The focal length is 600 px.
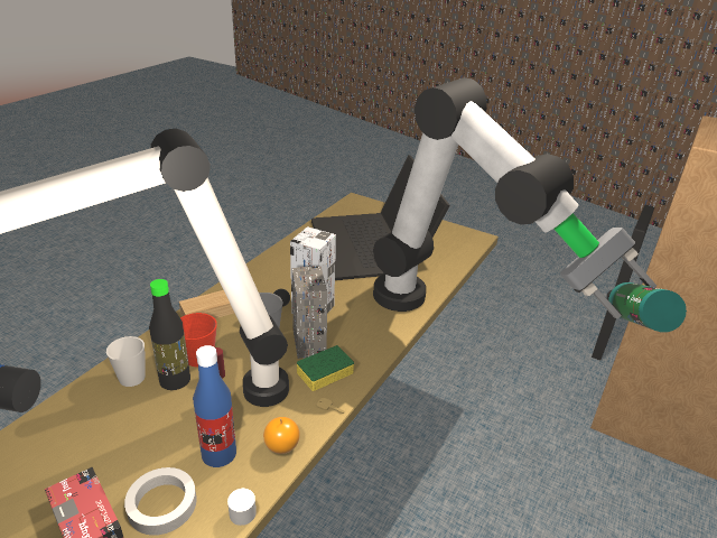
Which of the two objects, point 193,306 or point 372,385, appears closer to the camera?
point 372,385

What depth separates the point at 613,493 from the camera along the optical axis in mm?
2078

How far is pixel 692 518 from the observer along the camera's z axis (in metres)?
2.01

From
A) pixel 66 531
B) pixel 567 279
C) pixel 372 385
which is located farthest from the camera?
pixel 372 385

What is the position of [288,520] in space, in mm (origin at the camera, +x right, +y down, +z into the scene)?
(-227, 816, 1938)

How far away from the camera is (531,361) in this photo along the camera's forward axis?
104.12 inches

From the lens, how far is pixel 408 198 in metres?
1.27

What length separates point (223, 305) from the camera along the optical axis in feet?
4.43

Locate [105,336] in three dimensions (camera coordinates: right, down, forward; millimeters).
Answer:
(-1128, 303, 2665)

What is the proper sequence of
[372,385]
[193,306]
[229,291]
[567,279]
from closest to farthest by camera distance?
[229,291], [567,279], [372,385], [193,306]

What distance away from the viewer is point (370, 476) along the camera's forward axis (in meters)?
2.09

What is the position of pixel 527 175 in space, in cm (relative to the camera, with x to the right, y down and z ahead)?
(28.0, -15.5, 99.0)

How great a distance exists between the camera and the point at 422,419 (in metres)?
2.33

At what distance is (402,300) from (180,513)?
676 mm

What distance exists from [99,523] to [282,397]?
393 millimetres

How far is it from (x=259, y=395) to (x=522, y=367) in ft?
5.76

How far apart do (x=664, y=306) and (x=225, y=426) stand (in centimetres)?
73.0

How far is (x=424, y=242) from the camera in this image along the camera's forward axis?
53.67 inches

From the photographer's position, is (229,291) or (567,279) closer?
(229,291)

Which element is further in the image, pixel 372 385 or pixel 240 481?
pixel 372 385

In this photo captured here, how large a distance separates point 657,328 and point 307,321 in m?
0.63

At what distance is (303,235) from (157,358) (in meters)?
0.39

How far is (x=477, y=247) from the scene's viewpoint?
5.504ft
